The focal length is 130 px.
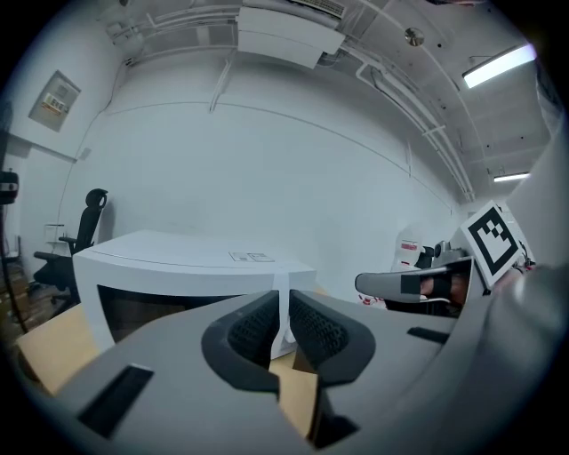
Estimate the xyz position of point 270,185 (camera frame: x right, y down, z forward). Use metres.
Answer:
(-0.114, -0.351, 1.160)

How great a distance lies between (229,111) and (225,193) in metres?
0.860

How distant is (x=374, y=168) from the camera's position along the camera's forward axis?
1.472m

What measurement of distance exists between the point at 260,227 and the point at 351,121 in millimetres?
1777

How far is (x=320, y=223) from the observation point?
1.283m

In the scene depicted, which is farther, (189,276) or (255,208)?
(255,208)

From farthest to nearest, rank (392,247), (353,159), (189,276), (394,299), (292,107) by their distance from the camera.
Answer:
(392,247)
(353,159)
(292,107)
(189,276)
(394,299)

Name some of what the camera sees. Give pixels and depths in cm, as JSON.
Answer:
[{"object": "oven", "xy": [178, 266], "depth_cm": 18.0}]

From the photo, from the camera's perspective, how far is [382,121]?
5.130ft

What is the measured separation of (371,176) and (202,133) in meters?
1.916

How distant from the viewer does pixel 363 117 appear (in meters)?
1.451

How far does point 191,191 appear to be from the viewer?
100.0cm

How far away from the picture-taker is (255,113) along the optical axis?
3.643 feet

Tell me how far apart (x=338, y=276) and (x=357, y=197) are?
909 mm

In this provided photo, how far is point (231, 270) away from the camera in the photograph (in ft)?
0.732

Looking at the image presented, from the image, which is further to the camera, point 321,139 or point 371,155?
point 371,155

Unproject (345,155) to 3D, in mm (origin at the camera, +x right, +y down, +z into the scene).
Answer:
(703, -796, 1355)

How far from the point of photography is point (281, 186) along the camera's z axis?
1.184 m
